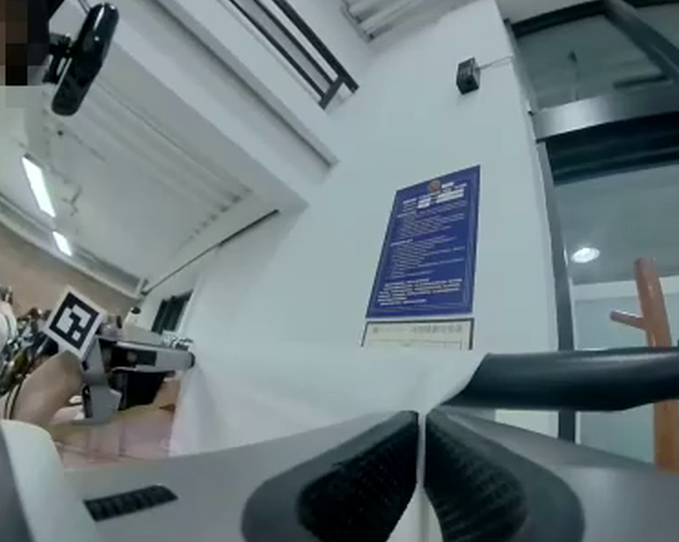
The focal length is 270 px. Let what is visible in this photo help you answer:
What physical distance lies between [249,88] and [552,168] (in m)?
1.445

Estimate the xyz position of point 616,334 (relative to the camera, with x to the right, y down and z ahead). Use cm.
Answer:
(75.7, 18.5, 51.0)

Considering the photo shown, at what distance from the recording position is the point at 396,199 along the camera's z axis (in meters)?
0.883

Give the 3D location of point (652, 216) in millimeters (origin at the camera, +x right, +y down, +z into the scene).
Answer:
(1059, -209, 555)

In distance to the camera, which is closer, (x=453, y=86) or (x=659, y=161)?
(x=659, y=161)

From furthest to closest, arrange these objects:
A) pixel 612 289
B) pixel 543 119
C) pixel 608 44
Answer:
pixel 608 44, pixel 543 119, pixel 612 289

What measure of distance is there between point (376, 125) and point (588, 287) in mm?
1258

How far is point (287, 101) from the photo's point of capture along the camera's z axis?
1272mm

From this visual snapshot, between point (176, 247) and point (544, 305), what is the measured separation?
12.345ft

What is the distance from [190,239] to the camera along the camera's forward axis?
9.865ft

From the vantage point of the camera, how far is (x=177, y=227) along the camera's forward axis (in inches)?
109.90

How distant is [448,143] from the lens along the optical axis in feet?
2.787

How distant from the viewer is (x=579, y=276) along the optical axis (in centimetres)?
67.8

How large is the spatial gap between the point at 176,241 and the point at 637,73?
4396mm

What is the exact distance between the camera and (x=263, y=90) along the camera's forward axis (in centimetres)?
121.8

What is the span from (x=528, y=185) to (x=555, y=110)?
0.750 metres

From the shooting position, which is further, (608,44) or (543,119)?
(608,44)

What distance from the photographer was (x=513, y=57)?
34.88 inches

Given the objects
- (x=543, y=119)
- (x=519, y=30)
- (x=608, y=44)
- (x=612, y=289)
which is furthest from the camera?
(x=519, y=30)

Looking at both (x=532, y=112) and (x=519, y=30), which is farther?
(x=519, y=30)

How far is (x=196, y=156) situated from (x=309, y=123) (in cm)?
88.0

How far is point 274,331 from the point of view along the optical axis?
106.5cm

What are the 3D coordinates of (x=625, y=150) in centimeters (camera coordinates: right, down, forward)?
(108.8, -51.1, 66.4)
